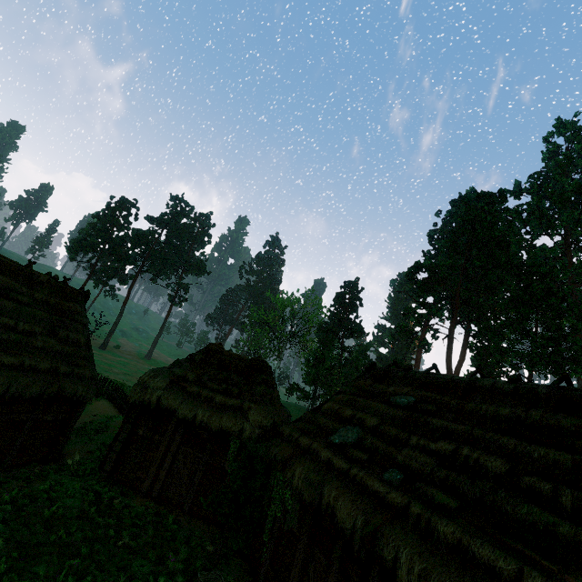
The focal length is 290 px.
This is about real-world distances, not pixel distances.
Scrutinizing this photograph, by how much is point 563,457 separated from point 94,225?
236ft

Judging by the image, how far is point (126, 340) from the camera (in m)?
76.2

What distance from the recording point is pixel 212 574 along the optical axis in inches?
311

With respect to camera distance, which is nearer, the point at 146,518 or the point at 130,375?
the point at 146,518

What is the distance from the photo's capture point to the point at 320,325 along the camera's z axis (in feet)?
157

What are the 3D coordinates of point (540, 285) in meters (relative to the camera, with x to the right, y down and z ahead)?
(25.32, -0.60, 29.52)

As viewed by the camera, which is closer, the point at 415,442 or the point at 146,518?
the point at 415,442

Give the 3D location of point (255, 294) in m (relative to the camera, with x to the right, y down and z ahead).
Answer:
(-9.41, 0.83, 76.25)

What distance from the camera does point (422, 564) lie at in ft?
16.4

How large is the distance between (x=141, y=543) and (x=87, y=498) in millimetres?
3093

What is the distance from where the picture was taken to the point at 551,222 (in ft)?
136

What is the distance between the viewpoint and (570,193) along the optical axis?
38.1 m

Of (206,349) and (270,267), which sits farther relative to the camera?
(270,267)

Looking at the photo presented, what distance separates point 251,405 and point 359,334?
36.0 metres

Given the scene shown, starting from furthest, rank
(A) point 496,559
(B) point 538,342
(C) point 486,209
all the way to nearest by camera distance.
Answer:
(C) point 486,209, (B) point 538,342, (A) point 496,559

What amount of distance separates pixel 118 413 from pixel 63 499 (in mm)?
11785

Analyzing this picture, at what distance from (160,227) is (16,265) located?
57059 millimetres

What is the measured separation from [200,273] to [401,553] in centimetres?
6370

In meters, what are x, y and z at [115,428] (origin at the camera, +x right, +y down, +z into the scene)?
(-10.36, 8.11, 17.12)

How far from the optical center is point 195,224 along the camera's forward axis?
70125 mm

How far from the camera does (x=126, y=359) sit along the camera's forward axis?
5300cm

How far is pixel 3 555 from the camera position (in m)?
7.32

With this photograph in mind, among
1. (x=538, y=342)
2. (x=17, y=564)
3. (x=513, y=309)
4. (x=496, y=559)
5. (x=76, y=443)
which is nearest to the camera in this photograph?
(x=496, y=559)
